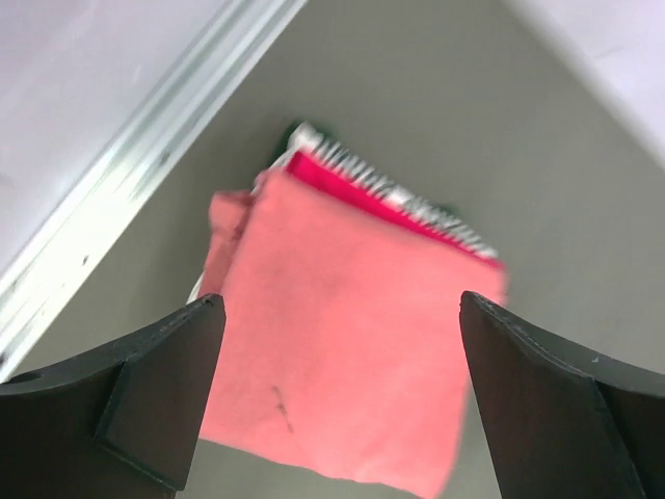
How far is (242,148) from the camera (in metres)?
0.393

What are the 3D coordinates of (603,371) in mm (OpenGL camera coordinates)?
(51, -23, -77)

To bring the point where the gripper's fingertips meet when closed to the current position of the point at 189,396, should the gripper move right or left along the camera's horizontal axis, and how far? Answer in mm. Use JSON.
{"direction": "left", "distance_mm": 43}

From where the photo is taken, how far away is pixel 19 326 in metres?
0.363

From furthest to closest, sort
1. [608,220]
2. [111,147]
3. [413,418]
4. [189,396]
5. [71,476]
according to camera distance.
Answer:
[608,220] > [111,147] > [413,418] > [189,396] > [71,476]

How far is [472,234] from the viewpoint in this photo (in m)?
0.459

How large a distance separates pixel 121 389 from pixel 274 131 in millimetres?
351

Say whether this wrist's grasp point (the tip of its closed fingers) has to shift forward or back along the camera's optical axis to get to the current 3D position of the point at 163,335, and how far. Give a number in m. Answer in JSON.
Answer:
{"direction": "back", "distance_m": 0.048}

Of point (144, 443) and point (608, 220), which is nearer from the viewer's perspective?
point (144, 443)

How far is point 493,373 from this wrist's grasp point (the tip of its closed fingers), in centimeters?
5.7

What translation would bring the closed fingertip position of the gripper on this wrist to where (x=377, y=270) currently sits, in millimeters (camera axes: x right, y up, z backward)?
(31, 3, -174)

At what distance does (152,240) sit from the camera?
14.88 inches

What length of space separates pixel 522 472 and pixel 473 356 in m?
0.040

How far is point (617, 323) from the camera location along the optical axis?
516 millimetres

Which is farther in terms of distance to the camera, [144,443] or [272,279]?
[272,279]

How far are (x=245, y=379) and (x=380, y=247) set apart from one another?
142 mm

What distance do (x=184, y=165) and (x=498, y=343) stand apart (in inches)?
13.59

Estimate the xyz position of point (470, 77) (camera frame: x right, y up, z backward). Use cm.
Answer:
(14.7, 19.2, -44.8)

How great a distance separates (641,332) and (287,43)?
56.1cm

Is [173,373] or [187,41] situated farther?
[187,41]

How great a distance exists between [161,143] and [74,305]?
16.7cm

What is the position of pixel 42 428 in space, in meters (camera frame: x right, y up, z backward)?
(-0.044, -0.027, -0.060)

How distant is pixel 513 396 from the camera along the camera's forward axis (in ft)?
0.333

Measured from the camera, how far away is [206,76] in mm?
384

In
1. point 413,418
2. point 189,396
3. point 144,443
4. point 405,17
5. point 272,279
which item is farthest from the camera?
point 405,17

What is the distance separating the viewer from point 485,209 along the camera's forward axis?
18.14 inches

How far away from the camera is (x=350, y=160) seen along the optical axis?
1.346ft
